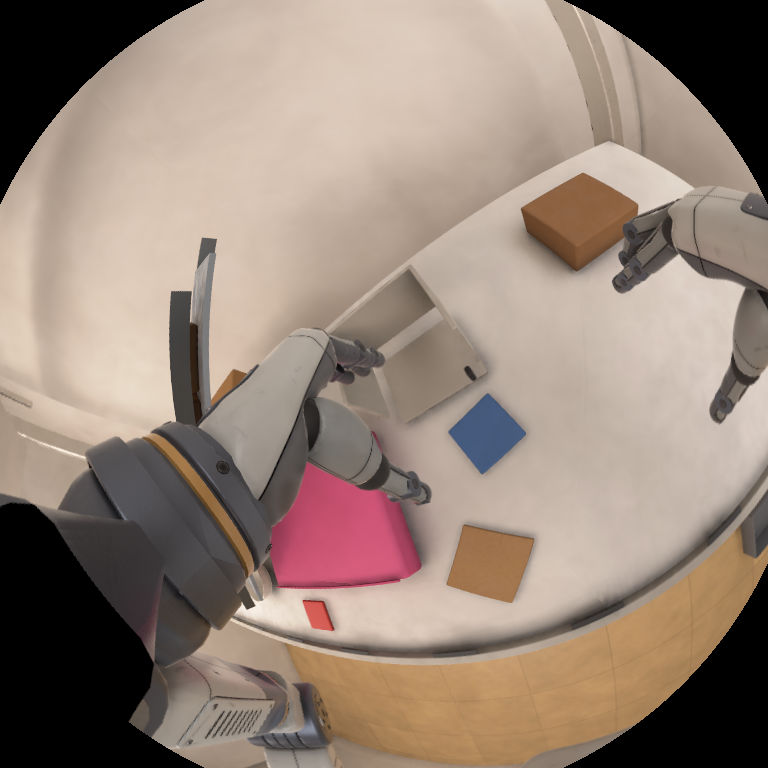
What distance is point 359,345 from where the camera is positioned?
180 mm

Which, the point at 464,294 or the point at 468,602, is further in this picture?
the point at 464,294

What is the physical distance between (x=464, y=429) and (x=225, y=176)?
0.747m

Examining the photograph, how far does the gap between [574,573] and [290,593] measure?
576mm

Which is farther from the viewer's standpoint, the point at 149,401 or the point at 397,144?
the point at 149,401

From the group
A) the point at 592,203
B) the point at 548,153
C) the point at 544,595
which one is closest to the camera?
the point at 544,595

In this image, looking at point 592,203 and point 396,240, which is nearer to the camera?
point 592,203

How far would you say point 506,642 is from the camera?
0.190 meters

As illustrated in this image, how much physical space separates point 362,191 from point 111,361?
1.119 metres

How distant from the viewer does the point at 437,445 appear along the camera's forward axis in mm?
358

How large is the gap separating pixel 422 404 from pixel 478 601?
1.012 feet

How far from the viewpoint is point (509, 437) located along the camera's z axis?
0.297 m

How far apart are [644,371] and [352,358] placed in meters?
0.359

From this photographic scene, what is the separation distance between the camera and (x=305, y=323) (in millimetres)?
876

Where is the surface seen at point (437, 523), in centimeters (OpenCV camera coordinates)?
(7.6, 19.8, 32.0)

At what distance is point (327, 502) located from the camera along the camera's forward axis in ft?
1.248

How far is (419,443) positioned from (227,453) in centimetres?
33.5

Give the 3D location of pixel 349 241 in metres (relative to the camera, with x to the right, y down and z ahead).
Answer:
(-0.102, -0.420, 0.669)

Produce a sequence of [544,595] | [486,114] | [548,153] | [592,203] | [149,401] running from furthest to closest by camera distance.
[149,401]
[548,153]
[486,114]
[592,203]
[544,595]

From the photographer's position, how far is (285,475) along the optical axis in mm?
74

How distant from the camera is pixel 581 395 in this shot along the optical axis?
258 millimetres

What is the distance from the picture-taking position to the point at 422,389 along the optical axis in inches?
15.19

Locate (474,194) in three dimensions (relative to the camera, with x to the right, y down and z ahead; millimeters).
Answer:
(286, -600, 618)
